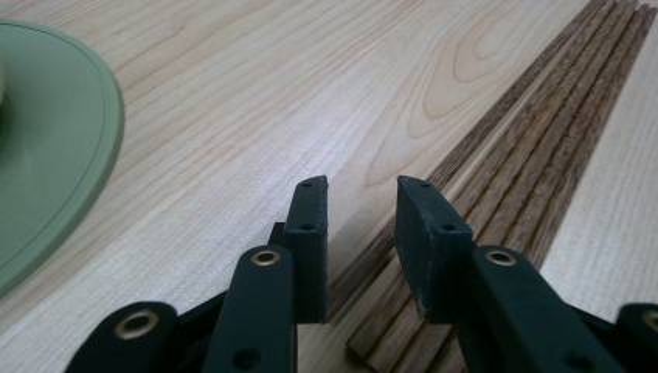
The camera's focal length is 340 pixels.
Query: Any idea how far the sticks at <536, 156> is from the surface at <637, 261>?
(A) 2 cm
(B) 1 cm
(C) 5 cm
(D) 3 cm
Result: C
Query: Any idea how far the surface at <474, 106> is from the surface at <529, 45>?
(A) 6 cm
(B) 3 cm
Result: A
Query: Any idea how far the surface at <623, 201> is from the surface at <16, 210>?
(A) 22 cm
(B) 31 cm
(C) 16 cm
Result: A
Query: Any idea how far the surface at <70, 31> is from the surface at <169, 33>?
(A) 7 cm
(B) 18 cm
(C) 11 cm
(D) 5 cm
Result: D
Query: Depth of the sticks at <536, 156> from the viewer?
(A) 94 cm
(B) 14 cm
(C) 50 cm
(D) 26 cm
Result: B
